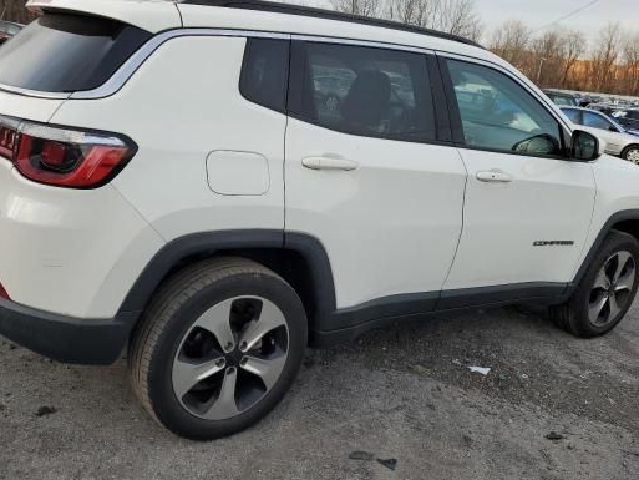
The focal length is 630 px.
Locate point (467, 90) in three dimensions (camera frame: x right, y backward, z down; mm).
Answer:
(797, -3430, -805)

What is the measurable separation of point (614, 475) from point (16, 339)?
105 inches

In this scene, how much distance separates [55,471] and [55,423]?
0.34 meters

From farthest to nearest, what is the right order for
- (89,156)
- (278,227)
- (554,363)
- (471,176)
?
(554,363)
(471,176)
(278,227)
(89,156)

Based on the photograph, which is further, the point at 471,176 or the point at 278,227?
the point at 471,176

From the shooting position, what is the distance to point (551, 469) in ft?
9.64

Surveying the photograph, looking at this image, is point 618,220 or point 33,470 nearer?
point 33,470

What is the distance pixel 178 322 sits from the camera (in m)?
2.50

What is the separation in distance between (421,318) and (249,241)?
1289mm

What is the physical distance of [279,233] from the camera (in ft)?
8.75

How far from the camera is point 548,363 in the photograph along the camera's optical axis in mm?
4064

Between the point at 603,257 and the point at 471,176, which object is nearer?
the point at 471,176

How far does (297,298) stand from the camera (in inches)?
111

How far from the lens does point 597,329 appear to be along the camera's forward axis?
453 centimetres

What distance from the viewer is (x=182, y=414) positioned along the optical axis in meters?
2.66

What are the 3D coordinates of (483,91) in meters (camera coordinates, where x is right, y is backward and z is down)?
(0.91, -3.54, -0.82)

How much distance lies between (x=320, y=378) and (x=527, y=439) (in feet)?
3.59

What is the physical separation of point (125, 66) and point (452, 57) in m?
1.80

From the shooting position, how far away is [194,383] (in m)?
2.67

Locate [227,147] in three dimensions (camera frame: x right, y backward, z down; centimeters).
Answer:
(-36, -247, -36)

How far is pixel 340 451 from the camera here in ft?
9.37

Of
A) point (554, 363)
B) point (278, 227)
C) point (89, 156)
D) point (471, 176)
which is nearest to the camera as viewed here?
point (89, 156)

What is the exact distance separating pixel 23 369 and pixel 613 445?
299 centimetres
